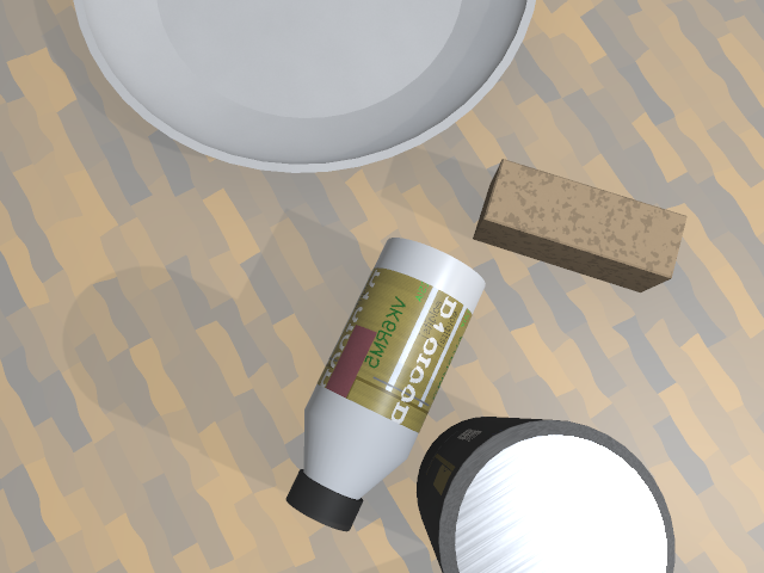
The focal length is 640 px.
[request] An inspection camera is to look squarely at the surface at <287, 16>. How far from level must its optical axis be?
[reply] 90 degrees
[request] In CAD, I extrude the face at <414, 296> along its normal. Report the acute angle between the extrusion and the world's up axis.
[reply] 4 degrees
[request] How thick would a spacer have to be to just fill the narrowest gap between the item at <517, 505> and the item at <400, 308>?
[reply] 0.008 metres
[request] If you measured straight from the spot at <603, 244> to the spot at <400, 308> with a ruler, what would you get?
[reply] 0.095 metres
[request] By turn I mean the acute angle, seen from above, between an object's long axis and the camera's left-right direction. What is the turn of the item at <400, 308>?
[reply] 65 degrees
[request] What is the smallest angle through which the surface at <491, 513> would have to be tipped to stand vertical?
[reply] 90 degrees
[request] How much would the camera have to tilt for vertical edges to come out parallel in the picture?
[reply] 79 degrees
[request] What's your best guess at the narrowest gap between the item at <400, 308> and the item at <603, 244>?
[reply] 0.025 metres
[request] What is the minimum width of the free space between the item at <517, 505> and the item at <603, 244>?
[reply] 0.078 metres
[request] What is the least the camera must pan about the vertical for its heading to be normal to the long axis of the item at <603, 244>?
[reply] 18 degrees
